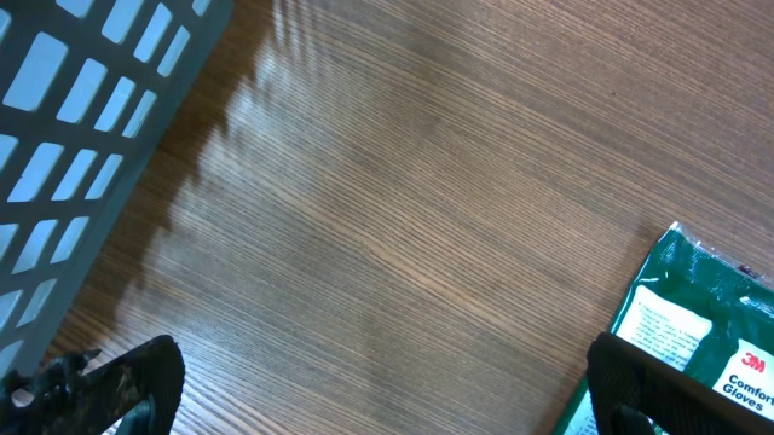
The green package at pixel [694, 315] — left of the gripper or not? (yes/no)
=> no
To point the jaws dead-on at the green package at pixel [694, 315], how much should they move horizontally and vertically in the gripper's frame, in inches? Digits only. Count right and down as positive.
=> (7.9, 3.7)
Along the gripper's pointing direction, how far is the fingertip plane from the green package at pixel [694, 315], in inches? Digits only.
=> 5.0
